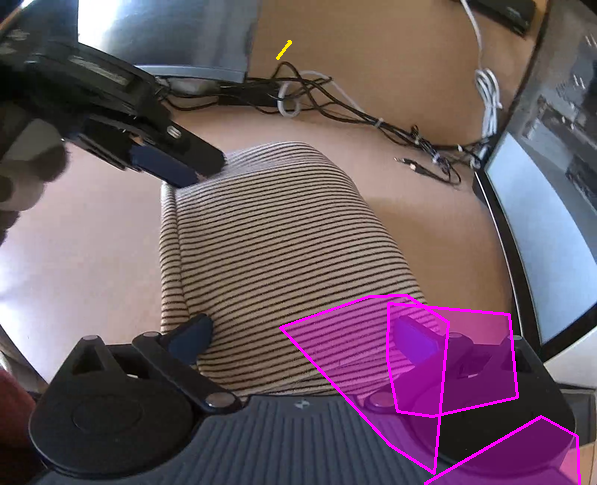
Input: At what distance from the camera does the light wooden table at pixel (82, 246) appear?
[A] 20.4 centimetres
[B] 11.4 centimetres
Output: [A] 20.4 centimetres
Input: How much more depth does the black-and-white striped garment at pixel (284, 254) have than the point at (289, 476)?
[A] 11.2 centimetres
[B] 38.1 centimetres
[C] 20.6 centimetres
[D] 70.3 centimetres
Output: [A] 11.2 centimetres
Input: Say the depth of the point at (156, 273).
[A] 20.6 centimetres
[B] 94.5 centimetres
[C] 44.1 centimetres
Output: [A] 20.6 centimetres
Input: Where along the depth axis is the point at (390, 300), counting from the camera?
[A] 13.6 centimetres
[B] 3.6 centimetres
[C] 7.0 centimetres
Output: [A] 13.6 centimetres
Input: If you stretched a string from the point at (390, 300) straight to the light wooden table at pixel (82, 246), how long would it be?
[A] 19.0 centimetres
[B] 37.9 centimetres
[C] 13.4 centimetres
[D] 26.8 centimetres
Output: [D] 26.8 centimetres
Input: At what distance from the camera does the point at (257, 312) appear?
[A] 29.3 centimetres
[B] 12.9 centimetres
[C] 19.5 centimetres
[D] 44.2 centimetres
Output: [B] 12.9 centimetres
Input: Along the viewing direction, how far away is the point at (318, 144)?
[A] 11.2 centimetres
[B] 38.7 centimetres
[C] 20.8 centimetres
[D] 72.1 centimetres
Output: [B] 38.7 centimetres
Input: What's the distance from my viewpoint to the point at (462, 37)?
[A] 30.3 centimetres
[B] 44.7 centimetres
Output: [A] 30.3 centimetres
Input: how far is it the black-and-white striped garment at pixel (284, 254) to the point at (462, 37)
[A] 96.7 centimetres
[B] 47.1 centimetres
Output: [B] 47.1 centimetres
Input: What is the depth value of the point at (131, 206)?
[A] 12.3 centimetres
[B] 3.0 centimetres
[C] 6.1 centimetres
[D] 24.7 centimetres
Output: [D] 24.7 centimetres
